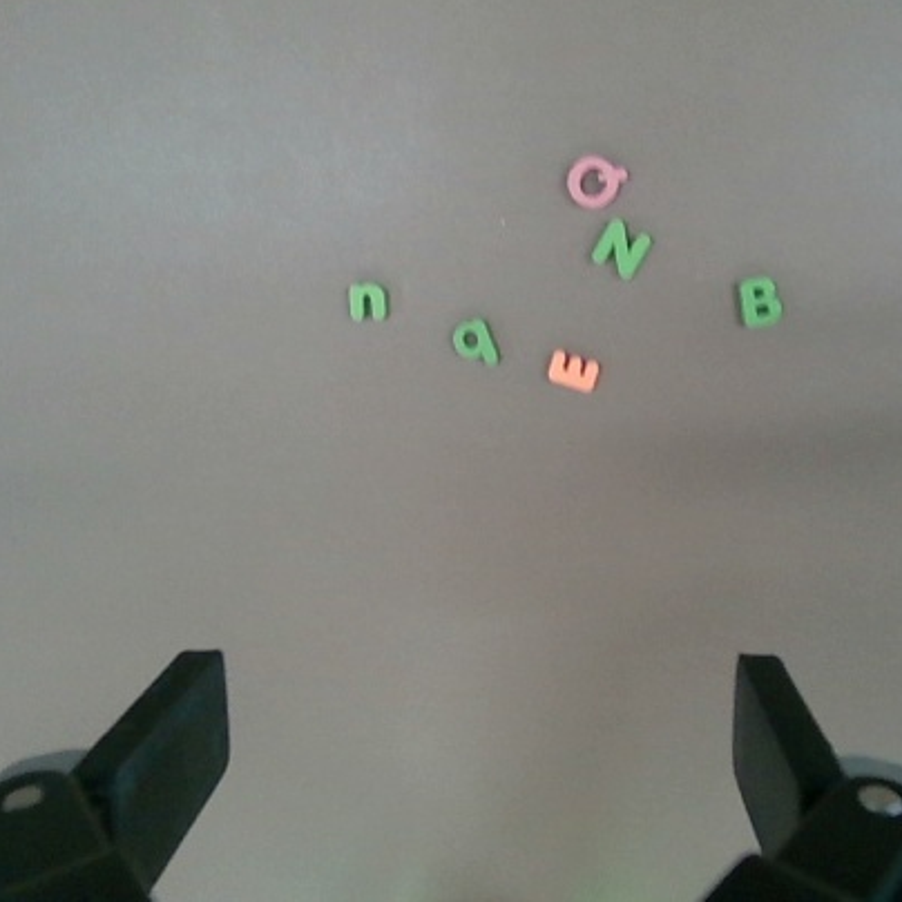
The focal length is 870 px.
**With 70 centimetres more along my pointing direction, would I still be short of the green letter seen at (612, 244)? Reply YES or NO.**
NO

**What's the planar correction from the current tool axis to the green letter seen at (612, 244)? No need to be exact. Say it as you would aloud.**
right six centimetres, up eleven centimetres

